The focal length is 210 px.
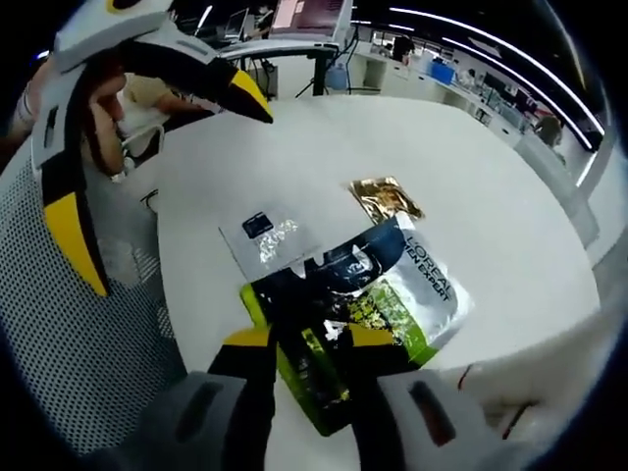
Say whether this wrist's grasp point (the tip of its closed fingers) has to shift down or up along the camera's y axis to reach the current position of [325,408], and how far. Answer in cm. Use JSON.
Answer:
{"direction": "down", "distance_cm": 4.7}

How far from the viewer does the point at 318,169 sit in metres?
0.221

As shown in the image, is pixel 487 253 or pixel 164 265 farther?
pixel 487 253

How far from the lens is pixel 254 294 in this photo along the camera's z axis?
0.435ft

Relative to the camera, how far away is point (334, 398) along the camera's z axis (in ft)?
0.307

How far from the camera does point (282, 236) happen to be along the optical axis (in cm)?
16.5

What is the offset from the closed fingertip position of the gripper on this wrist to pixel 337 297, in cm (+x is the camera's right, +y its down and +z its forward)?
(0.5, -1.3, 0.8)

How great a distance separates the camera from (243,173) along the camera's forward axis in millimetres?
210

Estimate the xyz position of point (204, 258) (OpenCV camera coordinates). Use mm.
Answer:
(-86, 18, 148)

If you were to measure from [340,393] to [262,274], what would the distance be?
3.86 inches

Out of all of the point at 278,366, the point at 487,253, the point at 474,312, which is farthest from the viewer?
the point at 487,253

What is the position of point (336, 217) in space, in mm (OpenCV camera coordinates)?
(21, -16, 181)

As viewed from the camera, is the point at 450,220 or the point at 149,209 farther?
the point at 450,220

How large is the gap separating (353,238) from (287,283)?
2.54 inches

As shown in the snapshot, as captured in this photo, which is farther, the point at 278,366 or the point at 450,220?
the point at 450,220

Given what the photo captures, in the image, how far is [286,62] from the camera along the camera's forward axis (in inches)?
56.75

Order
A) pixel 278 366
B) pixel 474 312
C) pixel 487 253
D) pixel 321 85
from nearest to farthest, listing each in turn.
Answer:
pixel 278 366, pixel 474 312, pixel 487 253, pixel 321 85

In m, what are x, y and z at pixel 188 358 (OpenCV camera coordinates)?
(-0.083, 0.083, 0.102)

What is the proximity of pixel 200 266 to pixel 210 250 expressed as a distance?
1.6cm

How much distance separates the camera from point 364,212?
7.39 inches

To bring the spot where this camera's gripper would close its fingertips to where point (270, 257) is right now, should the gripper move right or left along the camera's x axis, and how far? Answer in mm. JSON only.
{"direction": "left", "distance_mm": 43}

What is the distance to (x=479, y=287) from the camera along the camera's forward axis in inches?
5.79

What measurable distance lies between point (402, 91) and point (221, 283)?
2.894m

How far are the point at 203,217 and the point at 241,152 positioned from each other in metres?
0.109

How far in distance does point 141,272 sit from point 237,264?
102 mm

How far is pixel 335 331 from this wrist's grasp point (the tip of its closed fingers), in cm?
0.9

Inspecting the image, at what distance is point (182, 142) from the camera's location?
25.4cm
